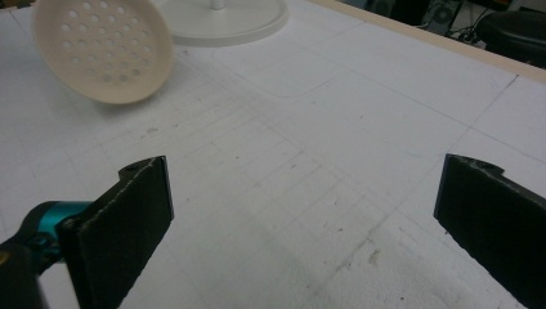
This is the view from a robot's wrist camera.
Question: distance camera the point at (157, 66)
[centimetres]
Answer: ~27.0 cm

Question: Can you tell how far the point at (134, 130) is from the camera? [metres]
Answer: ~0.243 m

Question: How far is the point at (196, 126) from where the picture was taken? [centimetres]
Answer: ~24.7 cm

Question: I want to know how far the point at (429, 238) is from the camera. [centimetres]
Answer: ~17.4 cm

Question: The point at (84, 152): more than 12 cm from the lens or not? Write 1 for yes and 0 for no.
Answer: 1

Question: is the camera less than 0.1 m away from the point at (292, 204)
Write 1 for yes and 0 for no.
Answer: 0

